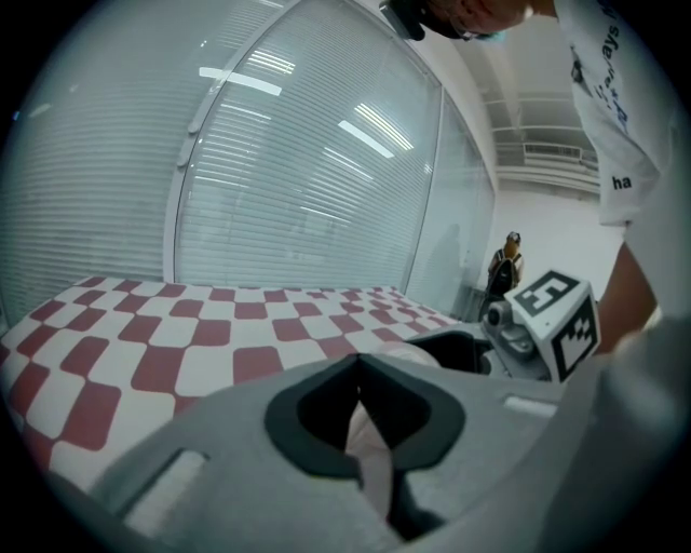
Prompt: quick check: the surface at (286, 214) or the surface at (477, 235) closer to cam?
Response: I'd say the surface at (286, 214).

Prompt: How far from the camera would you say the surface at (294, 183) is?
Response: Maybe 472mm.

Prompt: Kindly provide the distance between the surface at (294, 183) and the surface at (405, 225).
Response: About 593mm apart.

